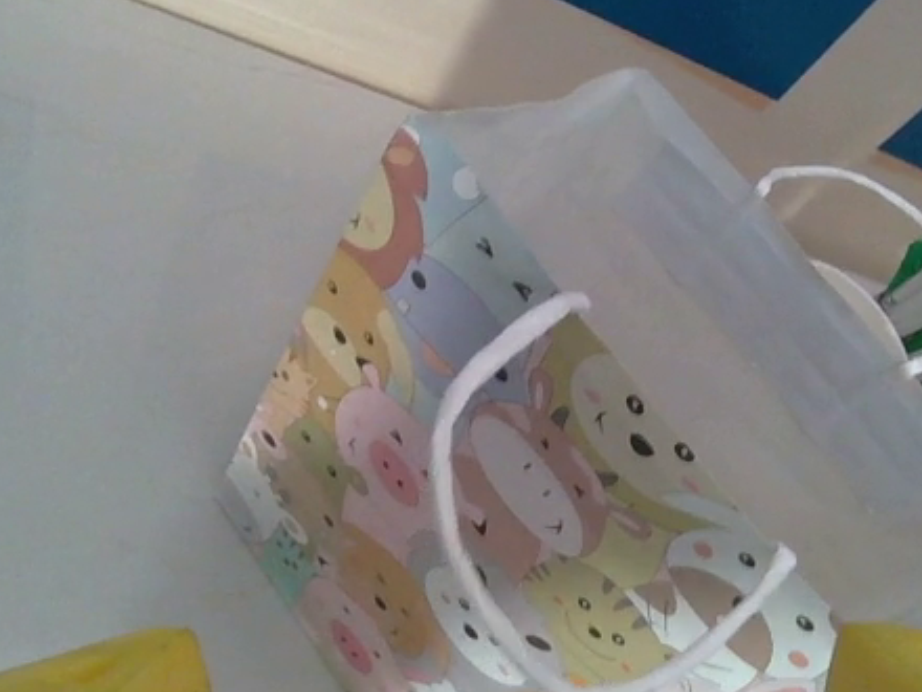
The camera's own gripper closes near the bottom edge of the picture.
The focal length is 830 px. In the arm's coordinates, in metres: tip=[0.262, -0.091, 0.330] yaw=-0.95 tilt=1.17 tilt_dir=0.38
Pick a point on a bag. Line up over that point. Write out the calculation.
Bag: at (524, 550)
Going straight down, the gripper lands: below the image
Offset right in the image ~ 0.077 m
Offset up in the image ~ 0.083 m
Image right, in the arm's axes = (cos(yaw), sin(yaw)) = (cos(-0.95), sin(-0.95)) = (0.582, -0.813)
Image up, in the arm's axes = (-sin(yaw), cos(yaw)) = (0.813, 0.582)
Move = offset right * image right + offset up * image up = 0.077 * (0.582, -0.813) + 0.083 * (0.813, 0.582) = (0.112, -0.014) m
Target = tip + move = (0.262, -0.091) + (0.112, -0.014) = (0.374, -0.105) m
Distance to move = sqrt(0.112**2 + (-0.014)**2) = 0.113 m
Lined up already (within 0.02 m)? 0.113 >= 0.02, so no
